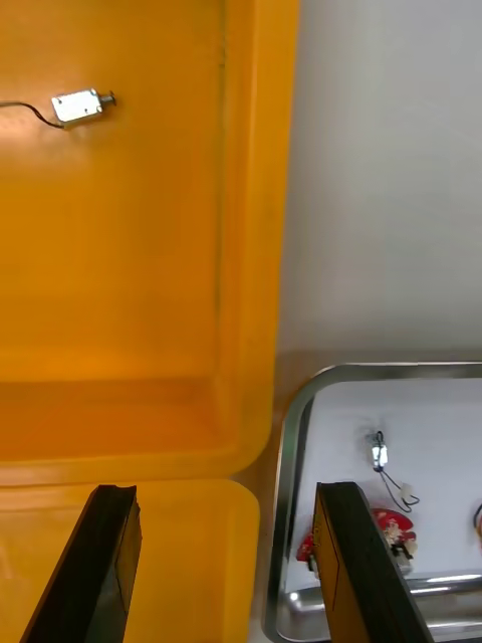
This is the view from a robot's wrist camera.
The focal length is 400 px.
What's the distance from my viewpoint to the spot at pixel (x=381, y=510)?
29.2cm
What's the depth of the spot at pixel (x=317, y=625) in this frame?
31.9cm
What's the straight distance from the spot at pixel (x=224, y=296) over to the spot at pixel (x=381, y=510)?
20.5cm
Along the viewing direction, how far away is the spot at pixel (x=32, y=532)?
26.8cm
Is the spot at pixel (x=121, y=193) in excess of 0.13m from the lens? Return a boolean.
true
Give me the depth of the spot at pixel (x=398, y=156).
21.8cm
